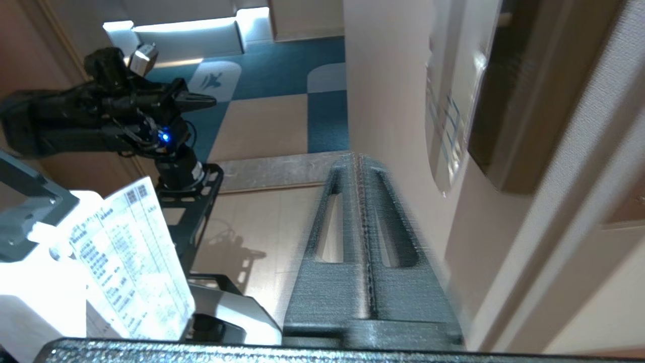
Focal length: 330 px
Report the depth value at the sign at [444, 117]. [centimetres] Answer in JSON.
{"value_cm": 17.8}
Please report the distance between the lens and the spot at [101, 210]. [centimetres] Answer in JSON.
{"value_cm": 39.8}
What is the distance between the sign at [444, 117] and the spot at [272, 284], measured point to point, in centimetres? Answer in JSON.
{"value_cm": 105.5}
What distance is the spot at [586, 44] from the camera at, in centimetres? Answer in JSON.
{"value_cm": 13.3}
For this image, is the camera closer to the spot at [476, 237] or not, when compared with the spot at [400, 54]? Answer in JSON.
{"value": true}
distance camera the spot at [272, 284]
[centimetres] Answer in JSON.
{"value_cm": 112.8}
